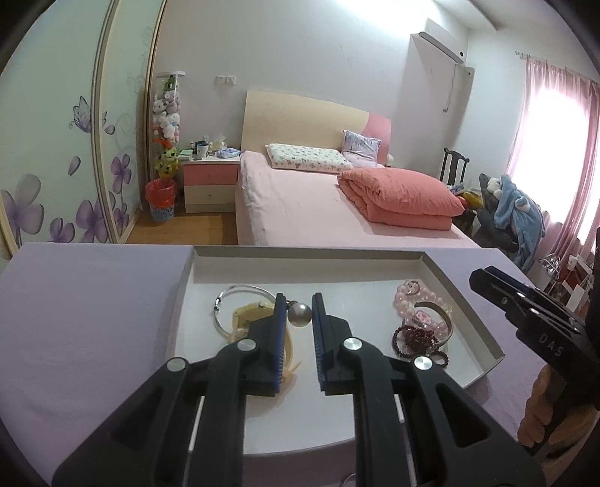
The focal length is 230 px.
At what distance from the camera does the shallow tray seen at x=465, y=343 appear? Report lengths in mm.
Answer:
Depth: 213 mm.
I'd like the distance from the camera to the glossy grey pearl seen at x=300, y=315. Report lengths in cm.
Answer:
Estimated at 11.7 cm.
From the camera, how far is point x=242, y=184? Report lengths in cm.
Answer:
Looks like 142.6 cm.
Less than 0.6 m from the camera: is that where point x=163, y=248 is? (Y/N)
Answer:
Y
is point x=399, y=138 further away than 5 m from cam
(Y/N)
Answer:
N
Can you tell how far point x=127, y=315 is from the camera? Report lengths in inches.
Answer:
Depth: 7.0 in.
